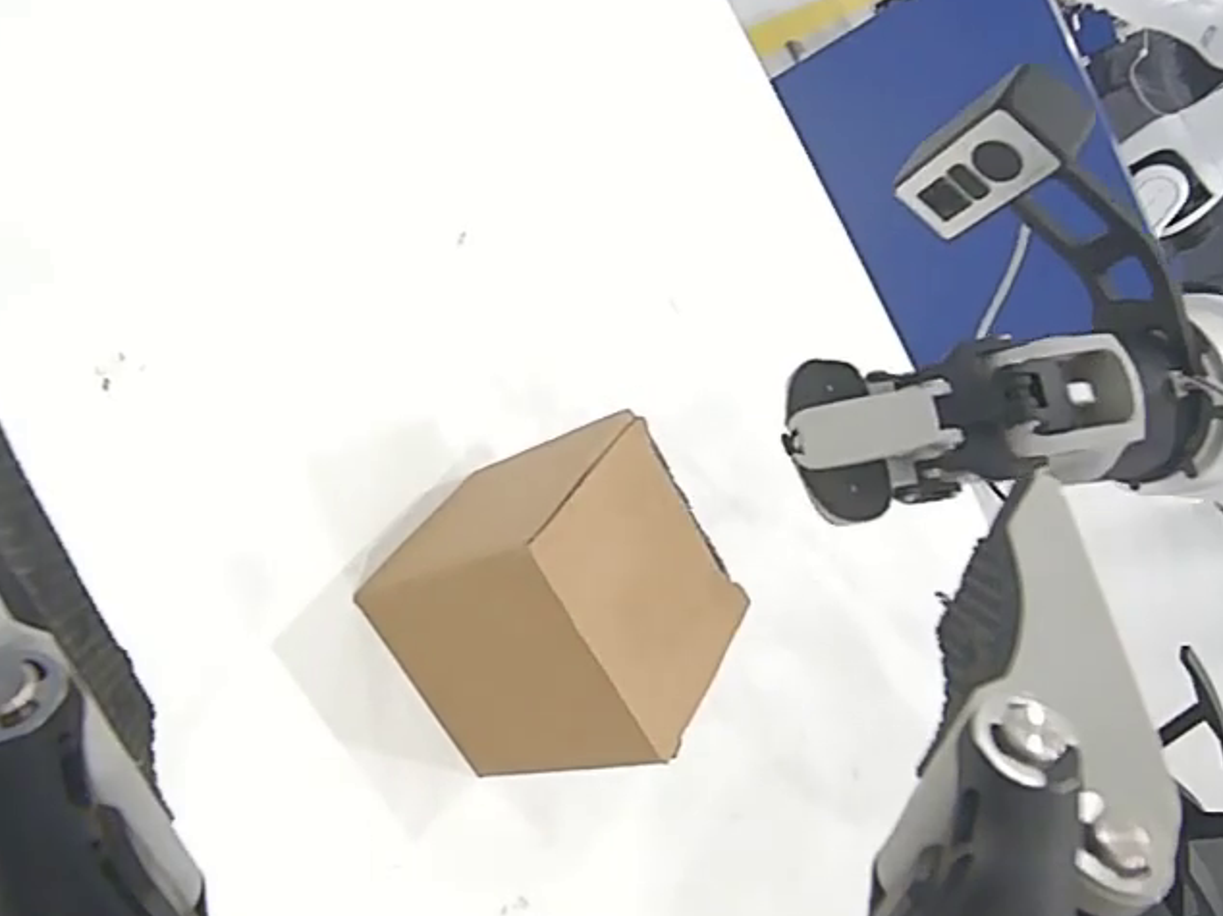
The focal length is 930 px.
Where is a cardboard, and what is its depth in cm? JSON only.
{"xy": [560, 612], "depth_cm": 26.5}
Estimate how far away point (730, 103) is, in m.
0.644
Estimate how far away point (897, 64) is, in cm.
144.0
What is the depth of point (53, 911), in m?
0.062
